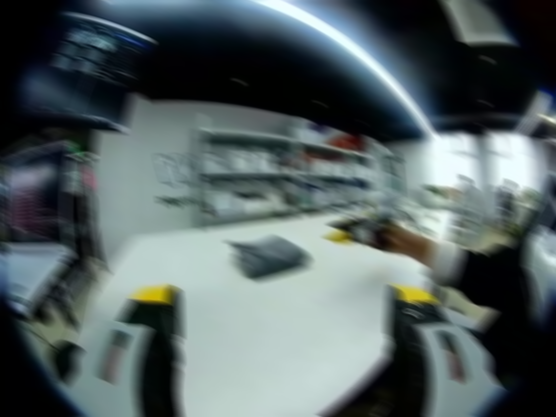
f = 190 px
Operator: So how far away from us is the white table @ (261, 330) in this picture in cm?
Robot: 26.6
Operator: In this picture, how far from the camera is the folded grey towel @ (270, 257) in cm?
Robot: 50.5
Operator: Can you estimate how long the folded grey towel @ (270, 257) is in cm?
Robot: 23.4
